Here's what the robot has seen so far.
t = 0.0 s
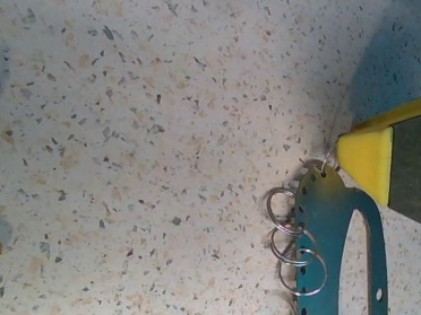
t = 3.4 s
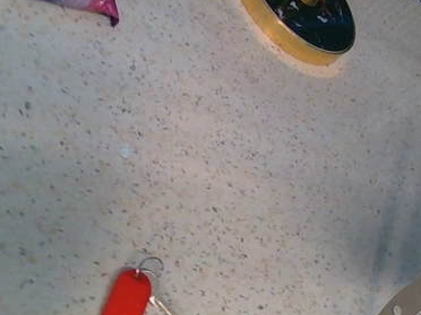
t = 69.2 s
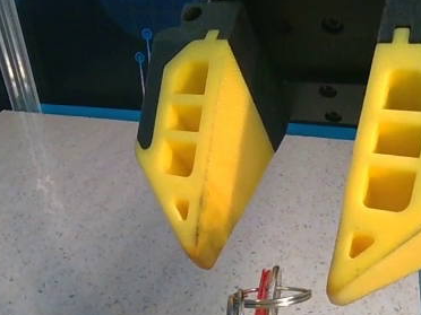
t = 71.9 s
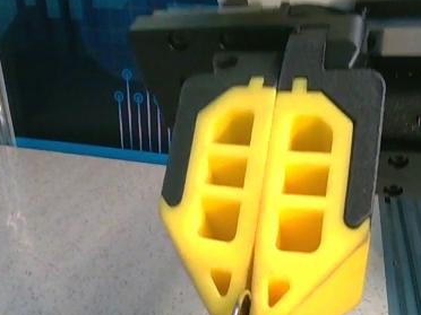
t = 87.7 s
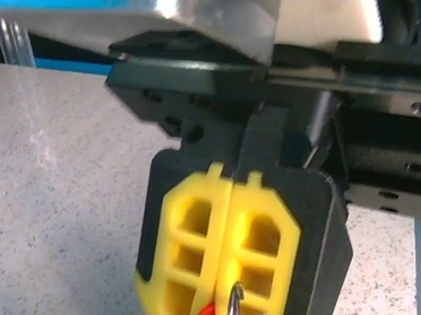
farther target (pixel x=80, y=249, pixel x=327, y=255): pixel x=80, y=249
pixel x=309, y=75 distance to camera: 11.4 cm
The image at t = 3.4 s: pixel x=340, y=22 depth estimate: 48.8 cm
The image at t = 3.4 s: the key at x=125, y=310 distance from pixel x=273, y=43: 29.9 cm
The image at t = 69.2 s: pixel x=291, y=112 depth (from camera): 17.3 cm
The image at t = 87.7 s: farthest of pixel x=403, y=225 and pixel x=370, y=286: pixel x=403, y=225
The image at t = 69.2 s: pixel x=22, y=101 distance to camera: 86.6 cm
